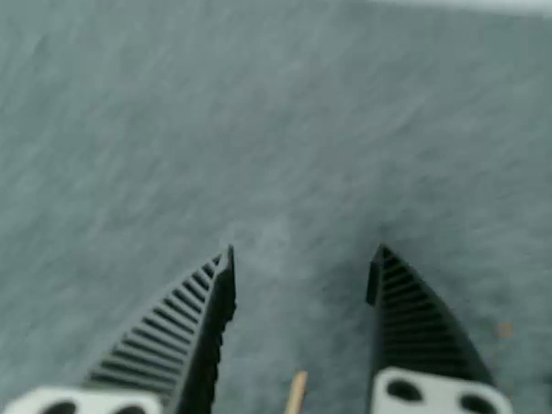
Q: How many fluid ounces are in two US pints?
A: Two US pints contain 32 US fluid ounces.
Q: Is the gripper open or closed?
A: The gripper is open, with a clear gap between its two fingers.
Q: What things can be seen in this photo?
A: Two black ribbed gripper fingers with pale mounts, the tip of a thin tan stick, a small orange spot and a grey-green surface are in view.
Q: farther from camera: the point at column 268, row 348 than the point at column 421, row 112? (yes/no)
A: no
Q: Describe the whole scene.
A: A gripper with two black, ribbed fingers on white mounts reaches in from the bottom of the view over a blurry grey-green surface. The tip of a thin tan stick pokes in at the bottom edge between the fingers, and a faint orange spot lies off to the right. A pale strip shows along the top right edge.
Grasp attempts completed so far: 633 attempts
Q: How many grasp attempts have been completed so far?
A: So far, 633 attempts have been completed.
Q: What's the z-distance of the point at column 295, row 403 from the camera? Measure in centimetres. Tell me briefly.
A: Looks like 24.3 cm.
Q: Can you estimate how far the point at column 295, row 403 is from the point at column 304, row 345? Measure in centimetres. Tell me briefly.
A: ~3.2 cm
